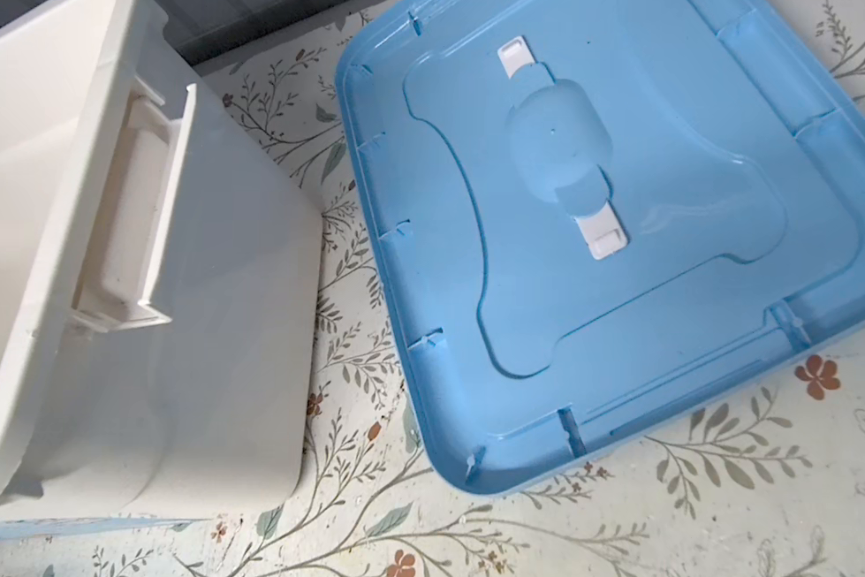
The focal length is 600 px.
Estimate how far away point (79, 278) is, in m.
0.208
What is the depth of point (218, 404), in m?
0.272
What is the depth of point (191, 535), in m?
0.352
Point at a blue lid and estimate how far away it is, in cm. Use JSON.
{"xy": [648, 211], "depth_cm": 30.3}
